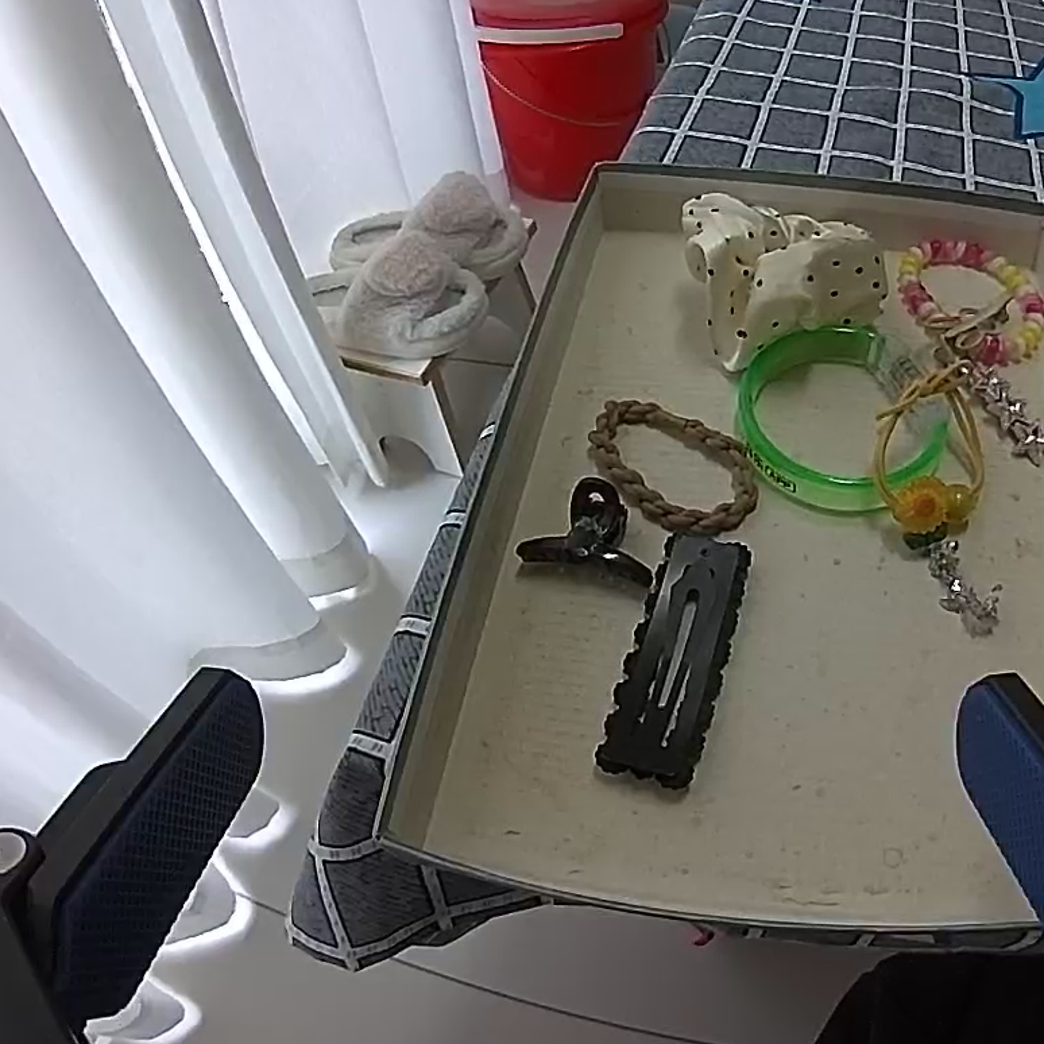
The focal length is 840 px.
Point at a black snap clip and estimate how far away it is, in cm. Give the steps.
Position in the image: (679, 662)
Edges: (632, 646), (723, 673)
Span in the image = √((723 − 632)² + (673 − 646)²) = 95 px
Physical span ≈ 2.8 cm
Depth = focal length × physical span / span in the image = 840 × 2.8 / 95 = 24.8 cm
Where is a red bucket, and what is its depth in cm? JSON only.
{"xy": [557, 109], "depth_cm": 118.1}
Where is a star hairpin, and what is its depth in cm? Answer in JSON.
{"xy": [1016, 433], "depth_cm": 28.1}
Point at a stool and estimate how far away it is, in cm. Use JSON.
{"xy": [401, 405], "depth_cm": 92.5}
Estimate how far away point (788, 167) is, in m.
0.408
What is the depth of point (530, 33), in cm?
109.4
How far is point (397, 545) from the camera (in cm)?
96.8
